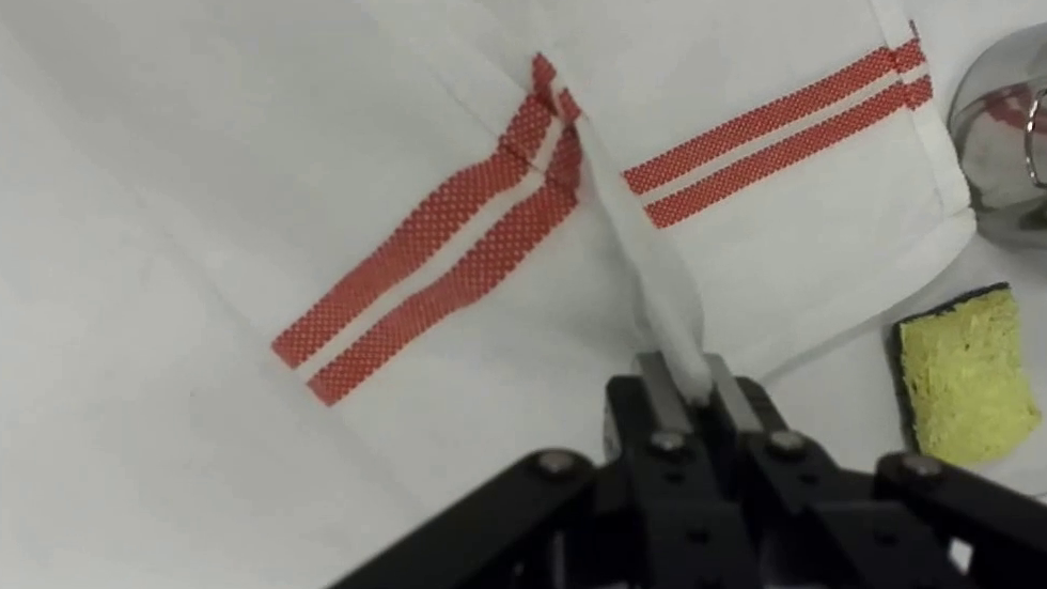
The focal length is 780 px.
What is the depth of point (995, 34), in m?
0.32
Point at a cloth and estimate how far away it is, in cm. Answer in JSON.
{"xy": [778, 289], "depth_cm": 30.3}
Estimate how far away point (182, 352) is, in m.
0.25
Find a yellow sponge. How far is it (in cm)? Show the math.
Pixel: (969, 377)
Edge pixels: (946, 302), (981, 465)
Apparent size = sqrt((981 - 946)^2 + (465 - 302)^2) = 167 px
Physical size: about 7.0 cm
Distance from the camera = focal length * physical size / apparent size = 780 * 7.0 / 167 = 32.7 cm
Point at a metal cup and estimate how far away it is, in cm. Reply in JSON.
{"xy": [1019, 144], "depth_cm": 29.0}
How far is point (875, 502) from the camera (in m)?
0.11
